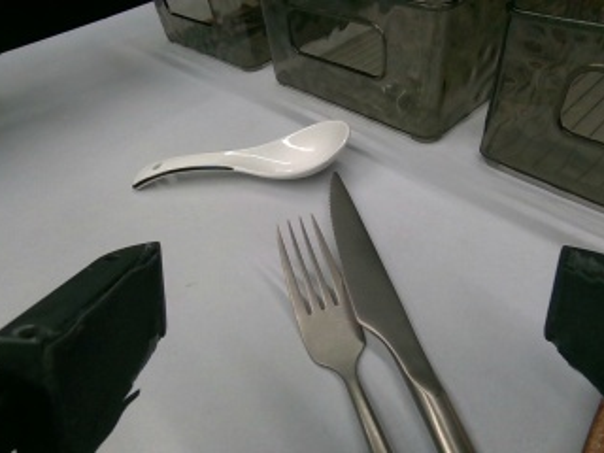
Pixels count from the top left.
Of the white ceramic spoon at [263, 157] and the knife at [365, 274], the more distant from the viewpoint is the white ceramic spoon.
The distance from the camera to the surface at [268, 129] is 27.5 cm.
The distance between the lens and the metal fork at [319, 302] is 17.3 cm.
From the look of it, the surface at [216, 68] is 36.0 cm from the camera.
From the look of it, the surface at [250, 129] is 27.9 cm from the camera.
The estimated depth of the surface at [219, 408] from the camera is 14.8 cm.
The distance from the camera to the surface at [461, 206] is 19.9 cm.
